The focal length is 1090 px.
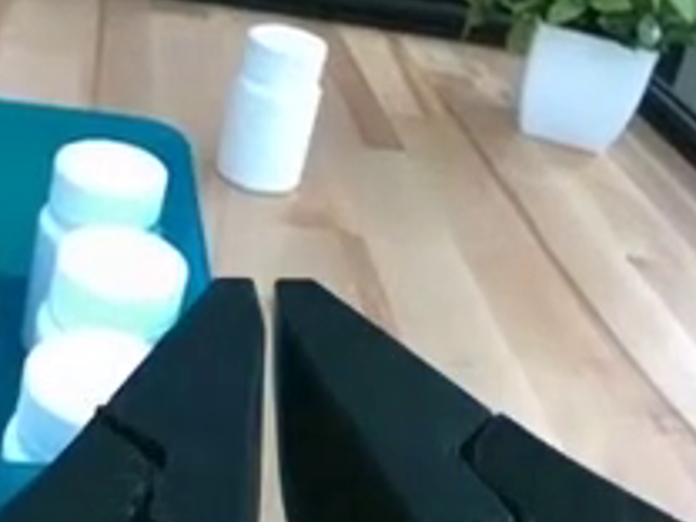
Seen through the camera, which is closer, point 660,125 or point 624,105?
point 624,105

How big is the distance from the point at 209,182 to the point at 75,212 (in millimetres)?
171

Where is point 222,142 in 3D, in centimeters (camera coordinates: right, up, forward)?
(-5.9, 5.6, 50.5)

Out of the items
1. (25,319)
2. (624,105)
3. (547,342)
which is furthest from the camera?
(624,105)

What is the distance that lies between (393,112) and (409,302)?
20.3 centimetres

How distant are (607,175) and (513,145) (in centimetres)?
5.2

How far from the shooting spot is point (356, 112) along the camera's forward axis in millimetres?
613

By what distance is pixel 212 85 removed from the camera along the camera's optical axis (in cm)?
59.4

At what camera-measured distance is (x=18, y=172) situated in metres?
0.369

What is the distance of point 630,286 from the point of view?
51.0cm

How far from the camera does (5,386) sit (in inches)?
13.19

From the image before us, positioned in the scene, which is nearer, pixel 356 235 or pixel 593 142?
pixel 356 235

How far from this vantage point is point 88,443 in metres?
0.071

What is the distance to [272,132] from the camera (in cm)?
48.6

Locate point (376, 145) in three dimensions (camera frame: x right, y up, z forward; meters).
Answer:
(0.013, 0.061, 0.577)

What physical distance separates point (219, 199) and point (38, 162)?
0.409ft

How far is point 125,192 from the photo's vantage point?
32.6 cm

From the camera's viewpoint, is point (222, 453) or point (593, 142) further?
point (593, 142)

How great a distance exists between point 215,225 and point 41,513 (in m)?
0.403

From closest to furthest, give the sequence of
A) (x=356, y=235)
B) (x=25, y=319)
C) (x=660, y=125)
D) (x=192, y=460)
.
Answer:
(x=192, y=460) < (x=25, y=319) < (x=356, y=235) < (x=660, y=125)

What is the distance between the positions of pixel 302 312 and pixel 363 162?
46.3cm

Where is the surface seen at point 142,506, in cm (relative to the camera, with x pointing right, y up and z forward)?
(-1.2, -1.4, 6.4)

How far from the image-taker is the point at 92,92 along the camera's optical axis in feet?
1.812
